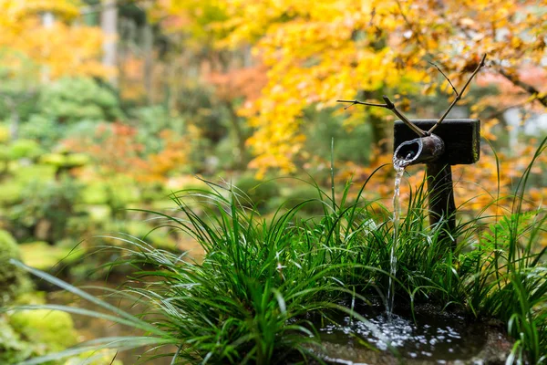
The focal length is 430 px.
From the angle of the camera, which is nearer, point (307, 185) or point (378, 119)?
point (378, 119)

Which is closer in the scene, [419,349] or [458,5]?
[419,349]

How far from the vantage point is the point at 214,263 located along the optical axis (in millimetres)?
1512

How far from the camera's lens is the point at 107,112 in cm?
1566

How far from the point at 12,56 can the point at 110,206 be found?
8500mm

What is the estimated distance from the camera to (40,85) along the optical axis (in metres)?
14.9

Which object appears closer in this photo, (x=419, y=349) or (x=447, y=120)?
(x=419, y=349)

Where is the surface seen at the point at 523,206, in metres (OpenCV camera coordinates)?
(2.48, 0.24, 4.28)

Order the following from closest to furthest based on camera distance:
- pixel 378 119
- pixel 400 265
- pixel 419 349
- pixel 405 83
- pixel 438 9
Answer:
pixel 419 349 < pixel 400 265 < pixel 438 9 < pixel 405 83 < pixel 378 119

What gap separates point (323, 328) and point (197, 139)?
14155mm

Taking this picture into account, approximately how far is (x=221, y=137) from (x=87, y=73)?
547cm

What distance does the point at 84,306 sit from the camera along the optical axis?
589 centimetres

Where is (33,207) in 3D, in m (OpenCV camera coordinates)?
(-5.00, 0.52, 8.97)

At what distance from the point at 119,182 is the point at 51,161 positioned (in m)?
2.00

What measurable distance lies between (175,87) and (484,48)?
57.9 ft

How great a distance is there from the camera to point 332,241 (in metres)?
1.67

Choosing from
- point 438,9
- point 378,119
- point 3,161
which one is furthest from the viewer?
point 3,161

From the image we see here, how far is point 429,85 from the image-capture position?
9.32 feet

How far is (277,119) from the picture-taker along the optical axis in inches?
174

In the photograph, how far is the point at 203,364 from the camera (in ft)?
3.49

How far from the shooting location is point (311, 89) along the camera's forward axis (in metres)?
3.89

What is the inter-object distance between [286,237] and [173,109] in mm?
16958

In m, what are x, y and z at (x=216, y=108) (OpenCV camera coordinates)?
(-2.32, -3.02, 17.52)
